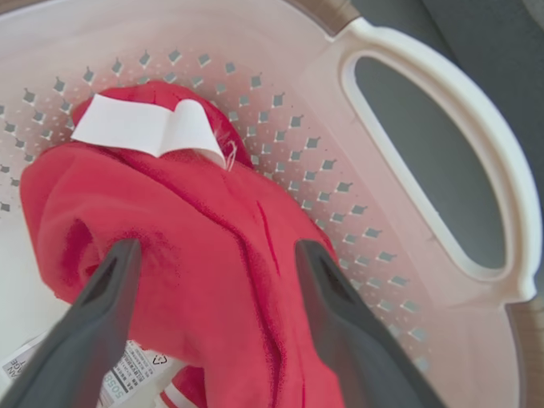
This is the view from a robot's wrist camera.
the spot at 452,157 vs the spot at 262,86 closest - the spot at 262,86
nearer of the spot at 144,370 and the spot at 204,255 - the spot at 204,255
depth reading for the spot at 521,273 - 14.0 cm
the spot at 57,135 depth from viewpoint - 20.3 cm
